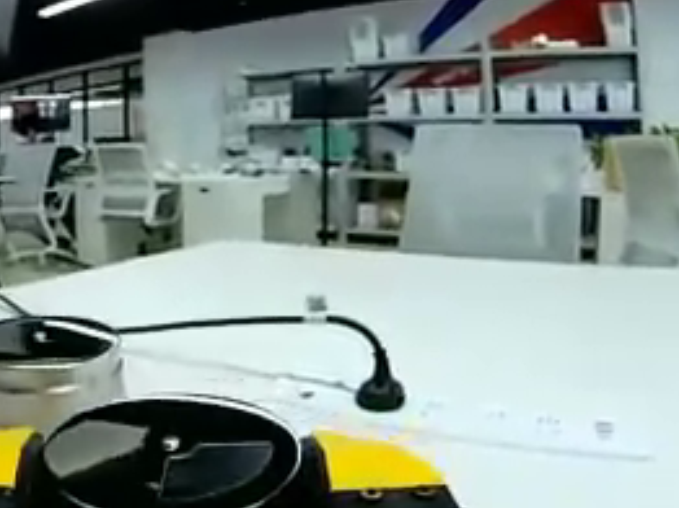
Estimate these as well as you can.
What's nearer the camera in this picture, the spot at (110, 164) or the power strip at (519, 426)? The power strip at (519, 426).
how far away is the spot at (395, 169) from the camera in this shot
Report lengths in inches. 205.8 inches.
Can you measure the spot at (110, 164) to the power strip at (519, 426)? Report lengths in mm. 3784 millimetres.
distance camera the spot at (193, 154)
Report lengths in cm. 519.1 centimetres.
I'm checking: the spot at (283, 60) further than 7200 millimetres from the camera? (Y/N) N.
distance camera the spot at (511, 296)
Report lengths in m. 0.709 metres.
